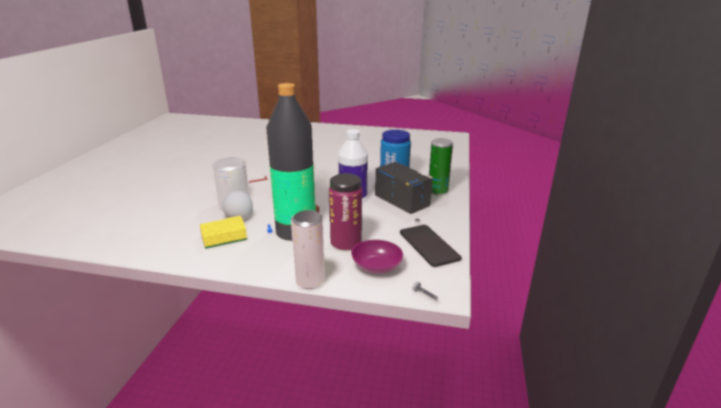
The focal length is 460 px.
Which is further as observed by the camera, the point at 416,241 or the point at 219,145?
the point at 219,145

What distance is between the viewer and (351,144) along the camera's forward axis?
104.1 cm

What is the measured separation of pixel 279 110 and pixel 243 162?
0.787 ft

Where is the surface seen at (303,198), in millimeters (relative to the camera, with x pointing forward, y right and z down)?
(915, -113, -11)

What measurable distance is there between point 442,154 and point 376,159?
0.303 metres

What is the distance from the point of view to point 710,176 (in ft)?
2.125

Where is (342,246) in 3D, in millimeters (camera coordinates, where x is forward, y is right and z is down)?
(911, -35, 84)

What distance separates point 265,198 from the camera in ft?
3.694

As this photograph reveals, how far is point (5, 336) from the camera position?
1184mm

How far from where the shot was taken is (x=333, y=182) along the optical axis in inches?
34.15

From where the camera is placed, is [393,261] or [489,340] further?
[489,340]

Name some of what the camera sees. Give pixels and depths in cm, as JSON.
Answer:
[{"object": "box", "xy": [403, 187], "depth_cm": 104.7}, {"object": "bowl", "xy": [377, 256], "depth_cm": 89.9}, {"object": "sponge", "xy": [223, 232], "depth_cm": 92.3}, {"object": "can", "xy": [229, 177], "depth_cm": 101.9}]

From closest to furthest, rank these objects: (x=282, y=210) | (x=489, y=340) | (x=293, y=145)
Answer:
(x=293, y=145)
(x=282, y=210)
(x=489, y=340)

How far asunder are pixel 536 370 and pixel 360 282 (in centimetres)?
101.9

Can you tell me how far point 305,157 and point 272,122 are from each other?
0.296 ft

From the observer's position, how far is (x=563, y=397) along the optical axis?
1.228 metres

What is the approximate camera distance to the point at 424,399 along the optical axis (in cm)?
164.0

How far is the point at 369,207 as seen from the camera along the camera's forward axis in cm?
108.5
